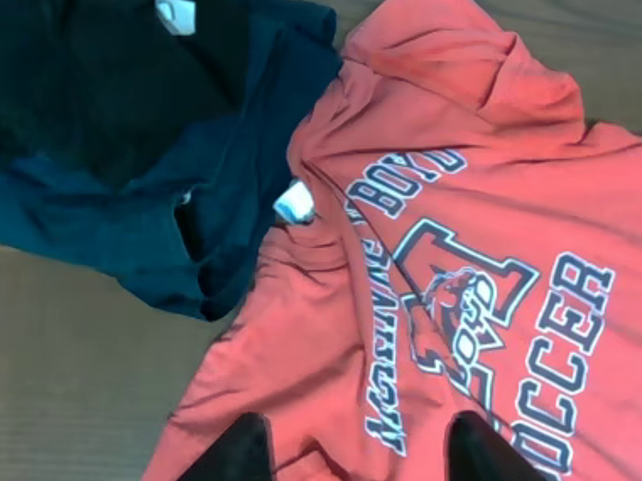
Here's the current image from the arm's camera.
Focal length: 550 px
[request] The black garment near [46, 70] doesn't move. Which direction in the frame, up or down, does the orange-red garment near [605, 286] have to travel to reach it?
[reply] up
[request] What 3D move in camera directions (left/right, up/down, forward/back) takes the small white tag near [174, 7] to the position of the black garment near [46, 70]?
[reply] left: 0.061m; down: 0.055m; back: 0.044m
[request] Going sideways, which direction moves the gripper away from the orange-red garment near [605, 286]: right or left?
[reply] left
